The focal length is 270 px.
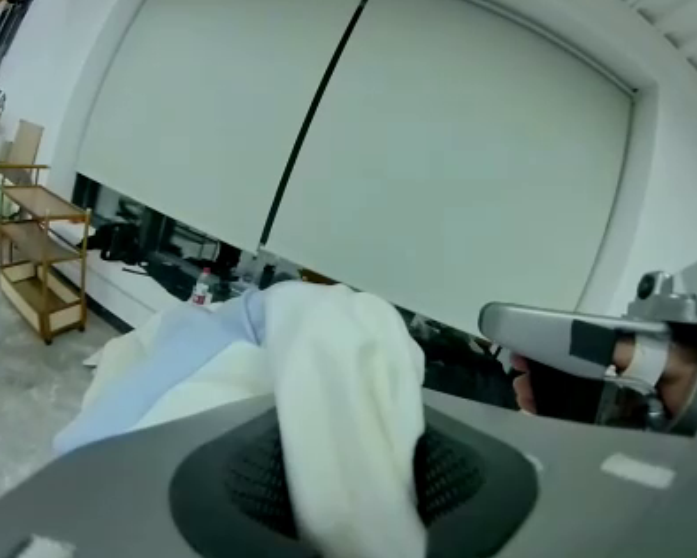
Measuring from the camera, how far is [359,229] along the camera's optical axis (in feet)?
4.278

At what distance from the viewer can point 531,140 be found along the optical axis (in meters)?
1.133

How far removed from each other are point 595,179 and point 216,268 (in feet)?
8.218

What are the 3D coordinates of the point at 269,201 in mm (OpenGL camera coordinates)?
(-407, 398, -1312)

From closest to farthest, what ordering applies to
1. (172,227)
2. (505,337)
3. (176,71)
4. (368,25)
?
(505,337), (368,25), (176,71), (172,227)

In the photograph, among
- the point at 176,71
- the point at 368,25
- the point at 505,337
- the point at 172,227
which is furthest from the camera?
the point at 172,227

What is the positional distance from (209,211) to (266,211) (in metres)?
0.345

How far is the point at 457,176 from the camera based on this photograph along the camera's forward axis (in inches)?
47.67

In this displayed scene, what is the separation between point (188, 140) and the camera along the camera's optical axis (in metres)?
1.304

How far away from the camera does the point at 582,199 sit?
45.45 inches

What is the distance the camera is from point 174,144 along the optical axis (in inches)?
51.87

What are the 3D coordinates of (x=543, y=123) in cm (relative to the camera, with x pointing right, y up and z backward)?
(105.7, 83.4, -110.4)

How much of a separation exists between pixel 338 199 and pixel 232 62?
104.7 cm

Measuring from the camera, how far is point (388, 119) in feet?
3.906

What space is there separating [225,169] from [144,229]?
74.2 cm

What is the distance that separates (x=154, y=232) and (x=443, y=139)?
186.0 centimetres

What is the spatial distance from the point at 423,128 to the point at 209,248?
198.7cm

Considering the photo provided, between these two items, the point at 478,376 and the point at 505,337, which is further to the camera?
the point at 478,376

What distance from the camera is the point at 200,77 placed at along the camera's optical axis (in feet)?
4.035

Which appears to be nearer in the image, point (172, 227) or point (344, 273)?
point (344, 273)

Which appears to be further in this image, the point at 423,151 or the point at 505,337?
the point at 423,151

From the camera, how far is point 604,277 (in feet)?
3.986

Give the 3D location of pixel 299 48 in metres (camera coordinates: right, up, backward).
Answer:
(-0.275, 1.241, -1.149)
